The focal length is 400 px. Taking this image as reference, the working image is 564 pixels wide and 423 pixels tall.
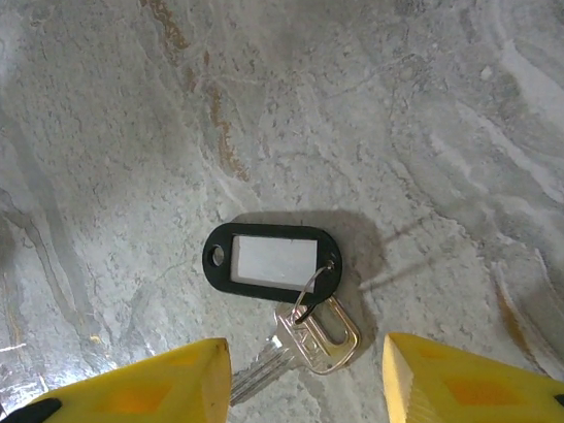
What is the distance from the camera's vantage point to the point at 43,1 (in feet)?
0.614

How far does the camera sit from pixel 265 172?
0.407 ft

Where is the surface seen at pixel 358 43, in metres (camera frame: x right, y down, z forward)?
(0.021, -0.046, 0.109)

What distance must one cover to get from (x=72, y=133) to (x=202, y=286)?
0.306ft

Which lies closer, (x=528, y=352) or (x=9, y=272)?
(x=528, y=352)

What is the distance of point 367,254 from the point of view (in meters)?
0.107

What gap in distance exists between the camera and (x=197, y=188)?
0.453 ft

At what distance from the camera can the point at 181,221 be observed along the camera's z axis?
0.141 meters

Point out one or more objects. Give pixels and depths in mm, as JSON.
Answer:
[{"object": "keys", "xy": [271, 260], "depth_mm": 119}]

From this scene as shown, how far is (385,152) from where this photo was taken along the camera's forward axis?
0.105 metres

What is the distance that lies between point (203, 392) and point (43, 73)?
6.86 inches

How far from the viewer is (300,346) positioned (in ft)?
0.382

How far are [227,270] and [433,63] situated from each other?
83 mm

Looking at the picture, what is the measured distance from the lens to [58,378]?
0.579 ft

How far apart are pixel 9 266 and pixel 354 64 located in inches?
7.31

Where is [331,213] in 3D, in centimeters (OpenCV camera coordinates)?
(1.4, 0.0, 11.3)

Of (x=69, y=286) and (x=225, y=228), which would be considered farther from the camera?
(x=69, y=286)

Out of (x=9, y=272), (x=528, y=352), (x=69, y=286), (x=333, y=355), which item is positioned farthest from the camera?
(x=9, y=272)
